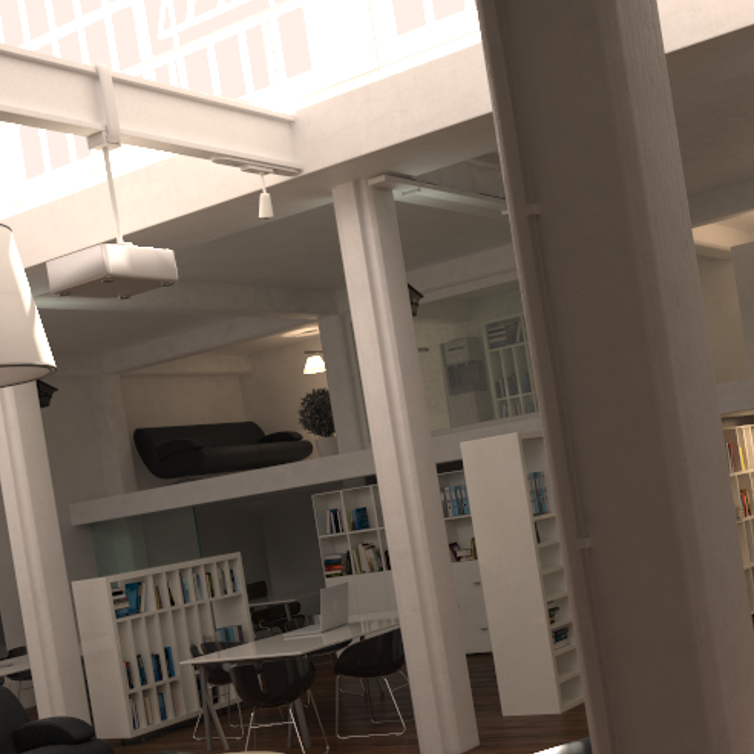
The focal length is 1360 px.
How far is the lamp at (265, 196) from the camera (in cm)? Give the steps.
Edge pixels: (262, 172), (262, 219)
True span ~ 37.2 cm
Span in the image = 219 - 172 = 47 px
Depth = focal length * true span / span in the image = 1360 * 37.2 / 47 = 1076.4 cm
